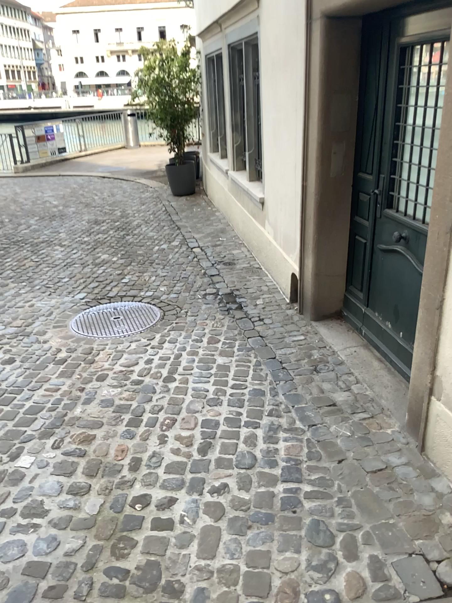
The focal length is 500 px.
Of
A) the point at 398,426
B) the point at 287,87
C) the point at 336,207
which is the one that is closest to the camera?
the point at 398,426

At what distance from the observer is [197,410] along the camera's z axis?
271 cm

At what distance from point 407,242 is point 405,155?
1.53ft

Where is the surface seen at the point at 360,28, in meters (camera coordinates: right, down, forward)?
(0.80, -1.58, 2.95)

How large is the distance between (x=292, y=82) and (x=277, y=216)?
110 centimetres

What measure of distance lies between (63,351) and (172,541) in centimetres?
187

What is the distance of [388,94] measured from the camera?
2.76m

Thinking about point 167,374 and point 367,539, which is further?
point 167,374

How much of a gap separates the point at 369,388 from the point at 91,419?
156 centimetres

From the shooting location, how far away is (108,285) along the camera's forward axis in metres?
4.65

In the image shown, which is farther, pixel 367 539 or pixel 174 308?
pixel 174 308

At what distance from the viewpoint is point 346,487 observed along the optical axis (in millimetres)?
2127

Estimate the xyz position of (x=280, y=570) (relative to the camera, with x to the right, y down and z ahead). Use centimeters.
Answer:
(19, 97, 176)

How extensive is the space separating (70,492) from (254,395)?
1.12 metres

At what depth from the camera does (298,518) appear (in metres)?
1.98

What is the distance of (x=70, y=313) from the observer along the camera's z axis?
4.05 m

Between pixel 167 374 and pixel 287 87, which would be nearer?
pixel 167 374

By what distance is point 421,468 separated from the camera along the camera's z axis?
2213mm

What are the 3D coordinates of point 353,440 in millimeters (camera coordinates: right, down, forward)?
(625, 710, 2428)

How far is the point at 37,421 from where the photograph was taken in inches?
104

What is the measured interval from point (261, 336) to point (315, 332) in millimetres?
391

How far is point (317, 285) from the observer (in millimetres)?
3639

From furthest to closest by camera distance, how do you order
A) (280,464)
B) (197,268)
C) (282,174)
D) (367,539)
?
(197,268), (282,174), (280,464), (367,539)
